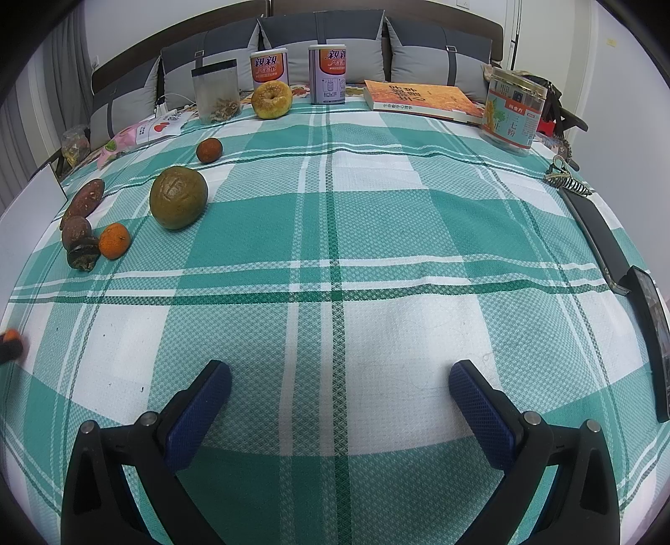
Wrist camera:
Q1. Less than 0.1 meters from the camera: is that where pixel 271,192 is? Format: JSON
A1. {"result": false}

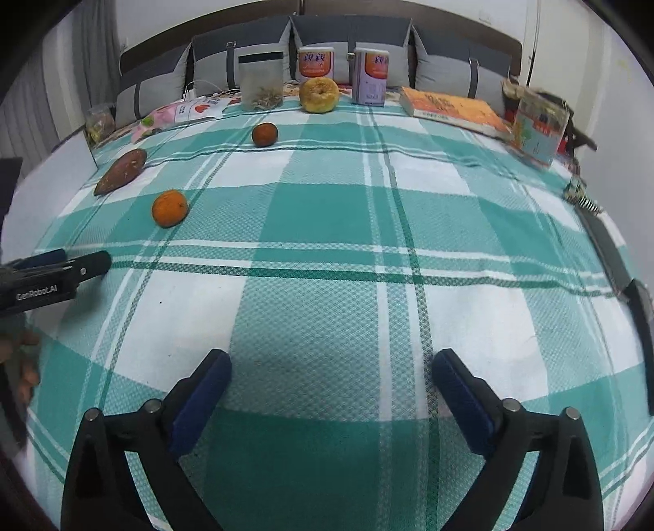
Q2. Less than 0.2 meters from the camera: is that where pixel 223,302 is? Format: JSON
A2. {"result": true}

